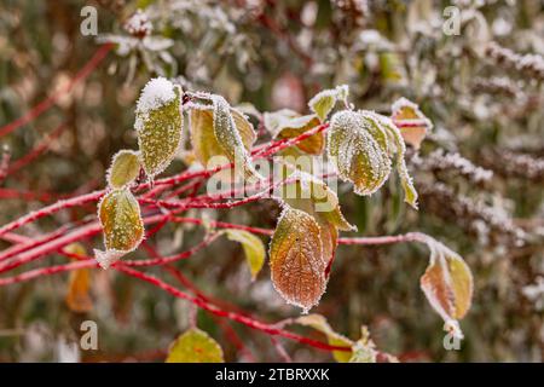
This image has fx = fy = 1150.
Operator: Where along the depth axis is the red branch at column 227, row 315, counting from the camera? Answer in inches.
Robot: The red branch at column 227, row 315 lies at roughly 24.2 in from the camera.
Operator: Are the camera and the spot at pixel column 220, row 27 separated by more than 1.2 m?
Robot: no
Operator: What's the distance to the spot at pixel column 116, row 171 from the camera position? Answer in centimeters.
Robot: Measured from the camera, the spot at pixel column 116, row 171 is 55.5 cm away.
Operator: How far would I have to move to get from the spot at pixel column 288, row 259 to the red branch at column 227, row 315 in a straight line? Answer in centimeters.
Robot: The estimated distance from the red branch at column 227, row 315 to the spot at pixel column 288, row 259 is 10.7 cm.
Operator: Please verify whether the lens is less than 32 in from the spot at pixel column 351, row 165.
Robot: yes
